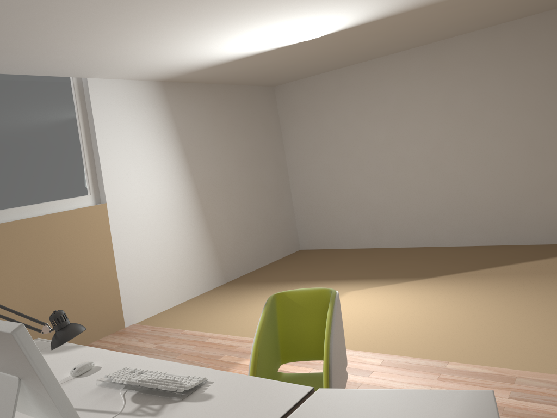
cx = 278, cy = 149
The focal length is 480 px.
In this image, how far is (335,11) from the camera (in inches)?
160

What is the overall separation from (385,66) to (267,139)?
2.06 m

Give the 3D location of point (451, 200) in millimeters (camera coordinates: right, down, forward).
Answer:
(2223, 646, 6162)

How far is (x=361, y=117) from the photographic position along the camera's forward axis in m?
6.81

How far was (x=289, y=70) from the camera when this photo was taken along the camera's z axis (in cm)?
646

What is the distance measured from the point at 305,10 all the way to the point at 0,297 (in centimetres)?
352

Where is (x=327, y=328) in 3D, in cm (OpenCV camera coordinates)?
(21, 76, 205)

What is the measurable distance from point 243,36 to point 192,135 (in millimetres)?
2056

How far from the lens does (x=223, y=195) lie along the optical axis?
638 cm

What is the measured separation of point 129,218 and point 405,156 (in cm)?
364

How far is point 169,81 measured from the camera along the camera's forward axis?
5.91 metres

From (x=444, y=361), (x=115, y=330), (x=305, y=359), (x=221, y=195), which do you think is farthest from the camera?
(x=221, y=195)

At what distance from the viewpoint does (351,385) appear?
299 cm

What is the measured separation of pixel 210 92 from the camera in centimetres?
647

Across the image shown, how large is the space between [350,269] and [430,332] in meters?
2.27

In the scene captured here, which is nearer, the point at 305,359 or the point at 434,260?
the point at 305,359

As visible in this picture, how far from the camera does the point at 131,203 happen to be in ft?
17.1

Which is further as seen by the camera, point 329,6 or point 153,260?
point 153,260

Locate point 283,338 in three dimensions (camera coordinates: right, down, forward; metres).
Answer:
(0.02, 0.92, 2.33)

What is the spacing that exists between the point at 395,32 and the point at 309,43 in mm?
970

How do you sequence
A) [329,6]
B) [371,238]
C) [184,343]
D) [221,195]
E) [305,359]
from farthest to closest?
[371,238]
[221,195]
[184,343]
[329,6]
[305,359]

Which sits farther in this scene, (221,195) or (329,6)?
(221,195)

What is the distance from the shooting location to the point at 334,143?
7099mm
